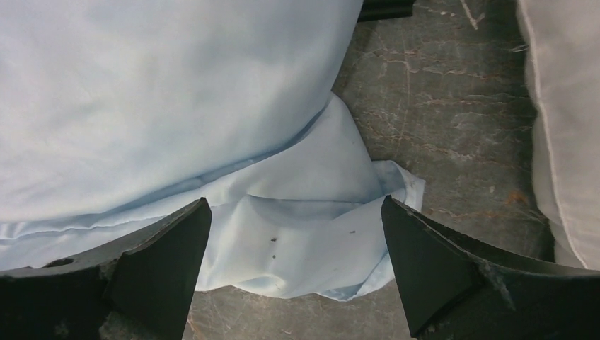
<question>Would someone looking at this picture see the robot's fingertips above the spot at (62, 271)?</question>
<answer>yes</answer>
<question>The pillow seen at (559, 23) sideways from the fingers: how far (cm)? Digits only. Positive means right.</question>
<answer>12.9</answer>
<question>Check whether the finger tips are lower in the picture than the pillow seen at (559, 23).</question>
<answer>yes</answer>
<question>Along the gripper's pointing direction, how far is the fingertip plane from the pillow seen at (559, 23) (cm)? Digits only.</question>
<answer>6.8</answer>
